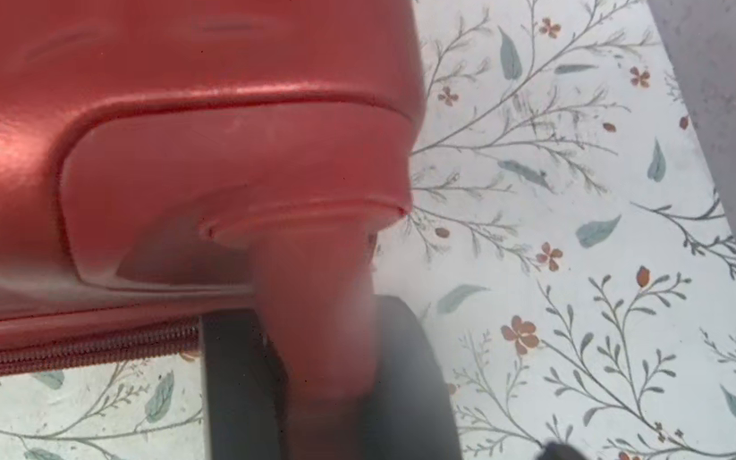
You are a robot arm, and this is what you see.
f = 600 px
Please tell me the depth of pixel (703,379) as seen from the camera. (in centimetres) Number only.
39.3

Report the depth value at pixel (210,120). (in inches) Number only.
3.6

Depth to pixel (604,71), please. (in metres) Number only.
0.417

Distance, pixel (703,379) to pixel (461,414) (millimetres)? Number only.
142

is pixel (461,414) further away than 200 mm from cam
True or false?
true

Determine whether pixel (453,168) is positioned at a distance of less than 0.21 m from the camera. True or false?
false

